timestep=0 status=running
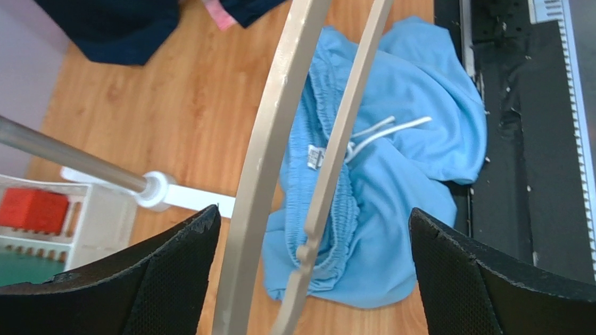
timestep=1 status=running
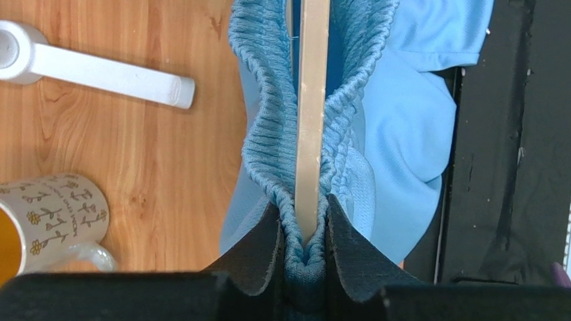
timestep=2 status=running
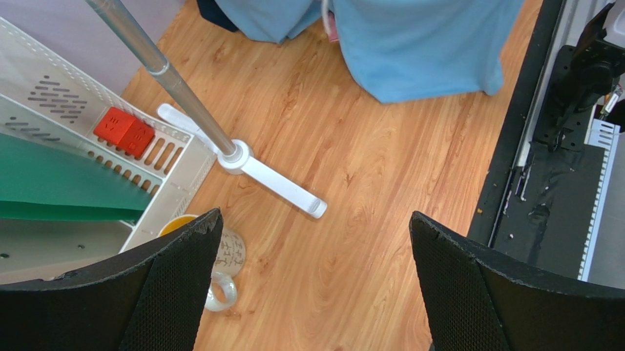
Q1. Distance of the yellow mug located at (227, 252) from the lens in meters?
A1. 0.432 m

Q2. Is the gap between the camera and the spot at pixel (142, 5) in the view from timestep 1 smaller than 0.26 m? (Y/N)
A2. N

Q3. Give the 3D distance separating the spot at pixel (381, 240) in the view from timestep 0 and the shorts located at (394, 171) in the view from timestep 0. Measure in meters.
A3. 0.080 m

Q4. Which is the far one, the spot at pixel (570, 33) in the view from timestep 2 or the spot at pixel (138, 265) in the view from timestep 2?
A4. The spot at pixel (570, 33) in the view from timestep 2

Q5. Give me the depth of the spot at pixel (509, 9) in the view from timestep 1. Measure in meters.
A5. 0.352 m

